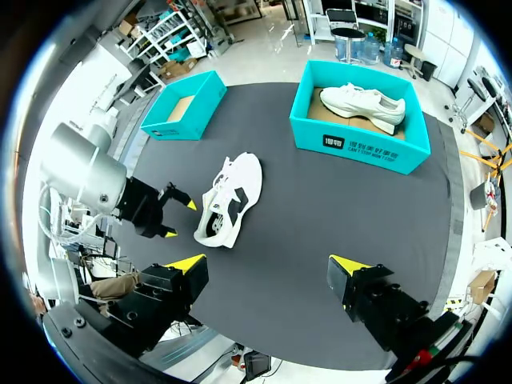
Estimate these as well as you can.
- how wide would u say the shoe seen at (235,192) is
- Approx. 0.122 metres.
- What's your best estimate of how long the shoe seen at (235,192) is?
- Approx. 0.288 metres.
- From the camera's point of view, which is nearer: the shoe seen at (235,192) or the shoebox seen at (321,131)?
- The shoebox.
